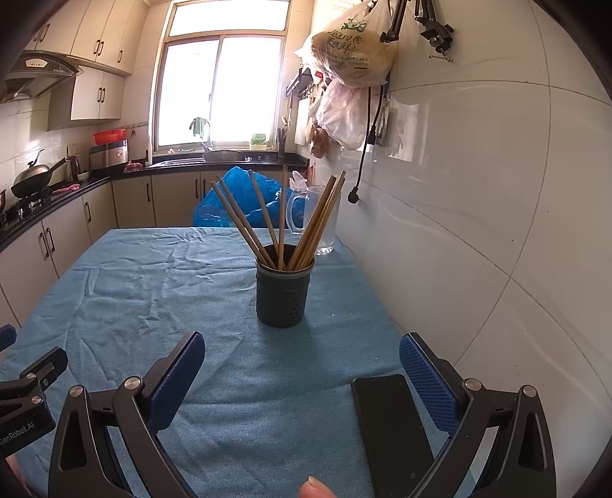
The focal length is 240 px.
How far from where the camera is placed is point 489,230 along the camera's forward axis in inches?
10.92

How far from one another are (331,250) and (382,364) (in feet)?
1.082

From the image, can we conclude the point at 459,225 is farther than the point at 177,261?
No

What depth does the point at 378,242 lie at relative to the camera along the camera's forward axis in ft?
2.093

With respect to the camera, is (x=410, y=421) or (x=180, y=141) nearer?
(x=410, y=421)

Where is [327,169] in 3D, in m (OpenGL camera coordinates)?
(0.123, 0.464, -1.064)

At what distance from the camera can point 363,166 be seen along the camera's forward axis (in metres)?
0.694

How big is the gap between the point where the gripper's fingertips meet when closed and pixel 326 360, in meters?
0.188

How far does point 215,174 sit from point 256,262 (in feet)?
4.305

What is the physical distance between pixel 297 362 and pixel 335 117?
70.8cm

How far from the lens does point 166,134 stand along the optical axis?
1644 mm

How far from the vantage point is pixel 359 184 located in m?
0.738

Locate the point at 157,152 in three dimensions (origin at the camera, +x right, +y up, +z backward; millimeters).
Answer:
(-1324, 1035, -1668)

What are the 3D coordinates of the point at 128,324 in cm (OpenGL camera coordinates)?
(-26.8, -9.0, -28.2)

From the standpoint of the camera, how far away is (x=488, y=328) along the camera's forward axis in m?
0.273

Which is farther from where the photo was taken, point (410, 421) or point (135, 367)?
point (135, 367)

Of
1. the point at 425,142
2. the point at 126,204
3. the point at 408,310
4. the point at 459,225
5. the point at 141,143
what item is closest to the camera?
the point at 459,225

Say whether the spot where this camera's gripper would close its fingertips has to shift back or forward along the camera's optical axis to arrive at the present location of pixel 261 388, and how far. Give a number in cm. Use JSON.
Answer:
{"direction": "forward", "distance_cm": 11.5}

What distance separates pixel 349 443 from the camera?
190mm

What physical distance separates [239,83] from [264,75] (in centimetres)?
23.1

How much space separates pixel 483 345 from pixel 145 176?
71.45 inches

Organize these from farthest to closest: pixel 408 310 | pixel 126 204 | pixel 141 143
1. pixel 141 143
2. pixel 126 204
3. pixel 408 310

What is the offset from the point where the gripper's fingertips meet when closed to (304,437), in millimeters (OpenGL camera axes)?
(2, -139, -65)

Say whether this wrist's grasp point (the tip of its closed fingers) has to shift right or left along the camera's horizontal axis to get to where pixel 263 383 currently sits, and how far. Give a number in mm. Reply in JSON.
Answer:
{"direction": "left", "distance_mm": 46}

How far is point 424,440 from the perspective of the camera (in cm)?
18.0

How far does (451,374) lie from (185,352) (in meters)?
0.106

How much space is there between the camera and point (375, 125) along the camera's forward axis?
0.565 metres
